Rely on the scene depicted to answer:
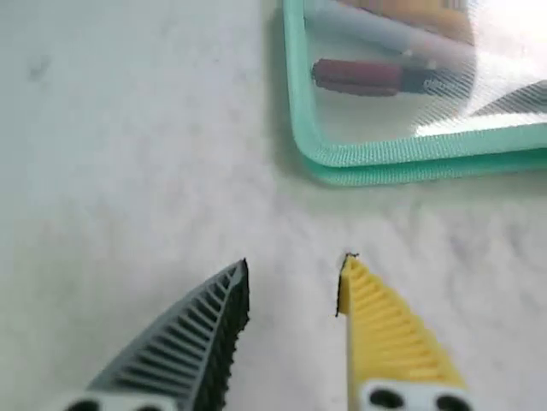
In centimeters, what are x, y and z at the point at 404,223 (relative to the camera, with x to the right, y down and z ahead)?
(5.9, 0.8, 17.4)

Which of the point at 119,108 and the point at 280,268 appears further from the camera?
the point at 119,108

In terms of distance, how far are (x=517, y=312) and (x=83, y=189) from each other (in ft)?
0.714

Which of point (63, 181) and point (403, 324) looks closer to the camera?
point (403, 324)

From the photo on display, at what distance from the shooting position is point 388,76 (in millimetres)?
201

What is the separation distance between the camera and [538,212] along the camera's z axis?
165 mm

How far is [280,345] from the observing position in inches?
6.43

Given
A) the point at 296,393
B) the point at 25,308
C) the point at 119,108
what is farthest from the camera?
the point at 119,108

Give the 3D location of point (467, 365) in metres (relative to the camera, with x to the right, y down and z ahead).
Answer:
(0.073, 0.060, 0.147)

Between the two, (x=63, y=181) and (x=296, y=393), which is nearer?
(x=296, y=393)

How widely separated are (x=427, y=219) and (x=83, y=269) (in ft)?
0.551

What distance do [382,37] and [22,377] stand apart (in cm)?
24.6

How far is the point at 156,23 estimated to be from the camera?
259mm

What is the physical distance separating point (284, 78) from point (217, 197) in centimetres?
8.1

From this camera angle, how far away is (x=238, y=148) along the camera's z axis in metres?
0.209

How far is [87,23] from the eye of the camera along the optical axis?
27.1cm

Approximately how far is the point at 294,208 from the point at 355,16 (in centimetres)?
11.7

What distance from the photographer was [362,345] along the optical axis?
3.65 inches

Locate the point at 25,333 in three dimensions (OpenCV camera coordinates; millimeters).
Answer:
(-120, 61, 186)

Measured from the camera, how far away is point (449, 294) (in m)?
0.158

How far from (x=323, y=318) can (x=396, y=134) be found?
0.096 m

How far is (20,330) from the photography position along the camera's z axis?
187 millimetres

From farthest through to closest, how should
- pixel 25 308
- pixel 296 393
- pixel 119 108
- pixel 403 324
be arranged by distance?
pixel 119 108 > pixel 25 308 > pixel 296 393 > pixel 403 324
